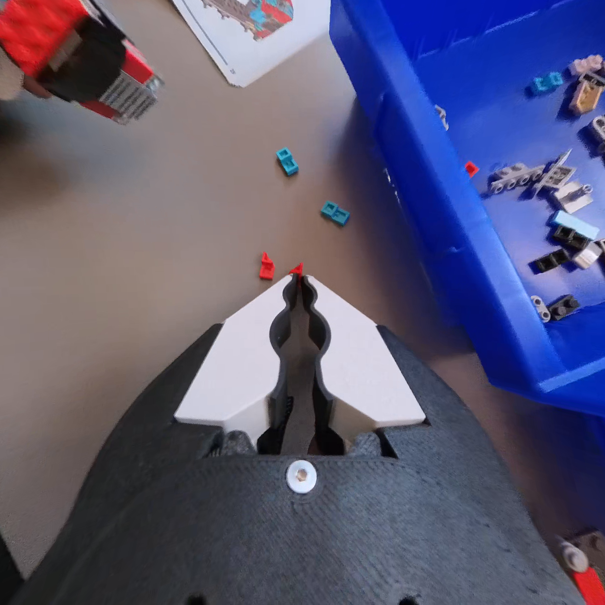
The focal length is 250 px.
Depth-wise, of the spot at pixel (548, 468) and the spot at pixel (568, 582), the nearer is the spot at pixel (568, 582).
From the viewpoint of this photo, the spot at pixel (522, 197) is 15.4 centimeters away.
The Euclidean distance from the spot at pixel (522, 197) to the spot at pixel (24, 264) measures 31.3 centimeters.
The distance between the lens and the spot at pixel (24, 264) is 16.2 centimeters.
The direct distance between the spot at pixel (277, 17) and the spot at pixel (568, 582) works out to 28.3 centimeters.
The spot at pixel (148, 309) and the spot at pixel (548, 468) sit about 24.4 centimeters from each other.
